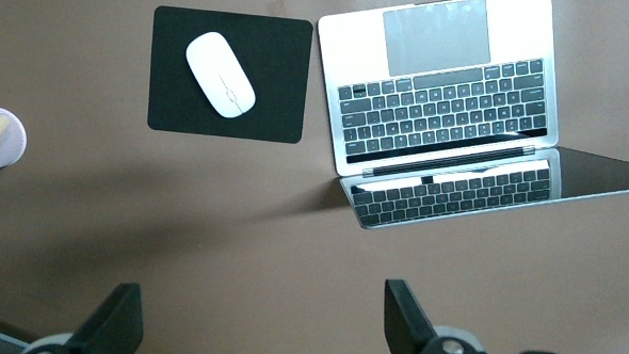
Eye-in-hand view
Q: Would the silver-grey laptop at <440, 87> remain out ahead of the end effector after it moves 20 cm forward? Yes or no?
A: Yes.
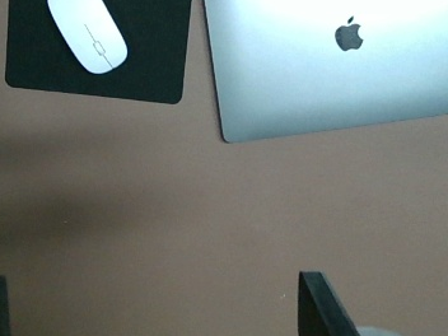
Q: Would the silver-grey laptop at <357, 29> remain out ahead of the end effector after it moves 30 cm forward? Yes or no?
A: Yes.
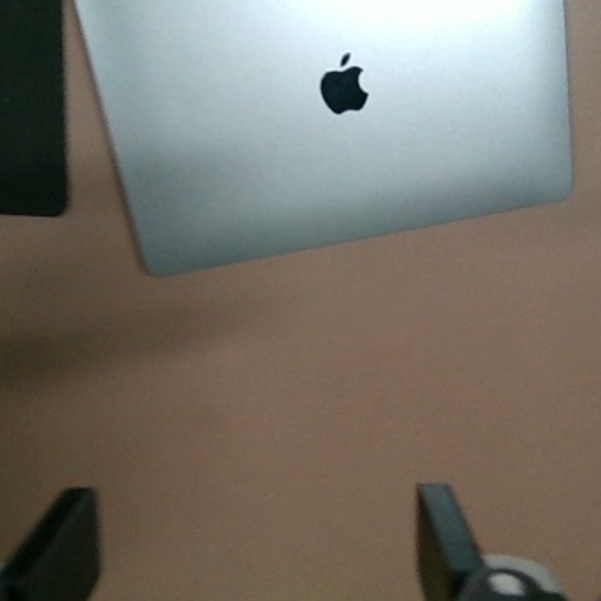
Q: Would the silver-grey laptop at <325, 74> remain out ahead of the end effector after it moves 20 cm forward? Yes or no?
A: Yes.
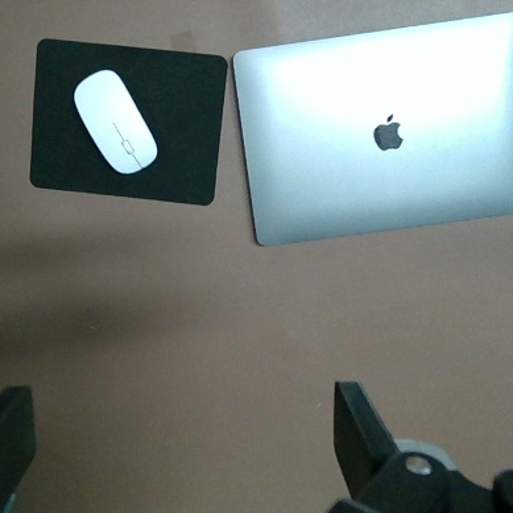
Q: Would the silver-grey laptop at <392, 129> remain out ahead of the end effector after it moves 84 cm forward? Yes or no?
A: No.
